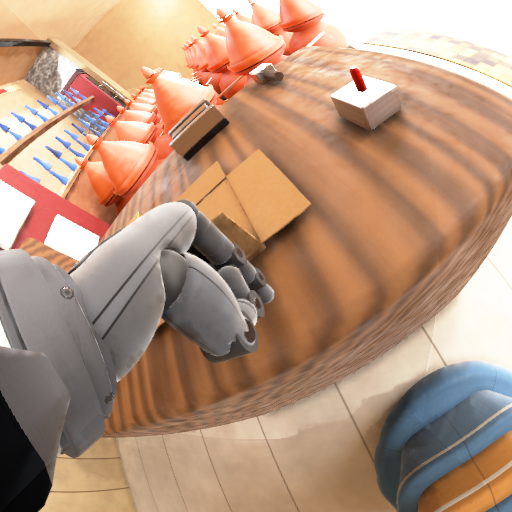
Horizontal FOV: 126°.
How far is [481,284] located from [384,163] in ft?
2.79

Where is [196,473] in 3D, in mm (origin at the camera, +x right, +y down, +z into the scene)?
(-339, 1240, 887)

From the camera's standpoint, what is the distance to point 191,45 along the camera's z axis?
2227mm

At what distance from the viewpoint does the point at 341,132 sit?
238mm

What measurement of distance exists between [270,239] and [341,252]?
0.251 ft

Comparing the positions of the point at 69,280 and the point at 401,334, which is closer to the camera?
the point at 69,280

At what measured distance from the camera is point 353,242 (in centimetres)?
18.2

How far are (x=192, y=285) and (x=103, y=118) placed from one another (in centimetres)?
594.3

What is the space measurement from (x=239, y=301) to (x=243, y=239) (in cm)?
8.8

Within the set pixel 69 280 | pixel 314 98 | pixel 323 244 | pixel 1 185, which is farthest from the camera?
pixel 1 185

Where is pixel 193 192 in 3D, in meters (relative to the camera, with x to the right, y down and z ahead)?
(-0.098, -0.099, 0.346)

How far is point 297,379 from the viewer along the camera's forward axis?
10.09 inches

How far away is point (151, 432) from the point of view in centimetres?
34.9

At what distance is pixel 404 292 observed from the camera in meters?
0.15

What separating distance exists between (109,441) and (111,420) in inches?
78.09

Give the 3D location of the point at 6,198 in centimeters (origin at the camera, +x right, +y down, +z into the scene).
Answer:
(-121.0, -27.9, 63.5)

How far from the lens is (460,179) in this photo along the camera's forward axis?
0.14m

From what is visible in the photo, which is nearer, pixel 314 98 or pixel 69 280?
pixel 69 280

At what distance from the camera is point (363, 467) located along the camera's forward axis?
1.821 ft

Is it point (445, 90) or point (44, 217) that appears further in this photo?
point (44, 217)

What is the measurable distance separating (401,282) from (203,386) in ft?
0.68

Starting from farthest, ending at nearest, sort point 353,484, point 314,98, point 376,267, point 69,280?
point 353,484 → point 314,98 → point 376,267 → point 69,280

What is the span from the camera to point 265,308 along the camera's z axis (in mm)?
206
